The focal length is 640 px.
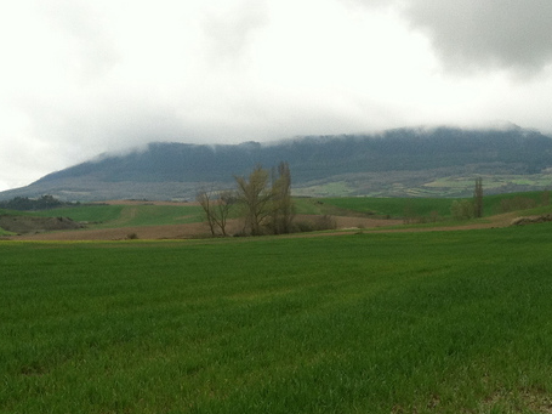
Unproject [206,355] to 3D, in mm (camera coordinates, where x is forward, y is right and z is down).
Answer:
(12264, -1340, 2910)

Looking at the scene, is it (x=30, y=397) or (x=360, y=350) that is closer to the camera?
(x=30, y=397)

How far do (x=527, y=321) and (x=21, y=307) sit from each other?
1466 cm

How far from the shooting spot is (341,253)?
57414mm

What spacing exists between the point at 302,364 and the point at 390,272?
24.2 meters

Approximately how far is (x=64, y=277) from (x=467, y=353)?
24.8 metres

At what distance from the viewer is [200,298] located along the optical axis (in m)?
23.3

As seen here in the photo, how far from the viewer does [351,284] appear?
1096 inches

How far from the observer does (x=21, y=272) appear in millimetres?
35467

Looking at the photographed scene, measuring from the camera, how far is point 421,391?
9252mm

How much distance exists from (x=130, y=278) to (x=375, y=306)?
15767 mm

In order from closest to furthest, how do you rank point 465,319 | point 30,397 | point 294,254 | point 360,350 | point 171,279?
point 30,397 < point 360,350 < point 465,319 < point 171,279 < point 294,254

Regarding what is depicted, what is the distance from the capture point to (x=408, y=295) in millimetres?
21643

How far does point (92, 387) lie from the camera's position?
959cm

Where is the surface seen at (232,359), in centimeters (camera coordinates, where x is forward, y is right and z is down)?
(1186, -82, 291)

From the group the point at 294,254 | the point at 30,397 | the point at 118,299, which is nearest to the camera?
the point at 30,397

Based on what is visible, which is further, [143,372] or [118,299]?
[118,299]

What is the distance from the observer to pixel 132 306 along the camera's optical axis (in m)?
20.7

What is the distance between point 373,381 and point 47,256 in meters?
50.1

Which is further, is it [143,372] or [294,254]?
[294,254]

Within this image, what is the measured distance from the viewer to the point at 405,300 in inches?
801

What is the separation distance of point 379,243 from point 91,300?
56.9 m

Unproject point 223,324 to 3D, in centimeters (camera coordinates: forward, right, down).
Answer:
(1634, -134, 308)
